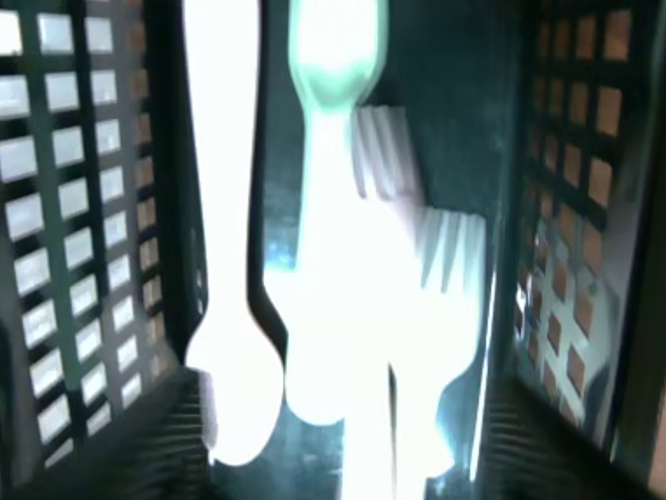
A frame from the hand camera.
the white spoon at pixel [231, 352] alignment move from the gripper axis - left 3.7 centimetres; down 4.7 centimetres
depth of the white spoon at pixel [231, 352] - 18.3 centimetres
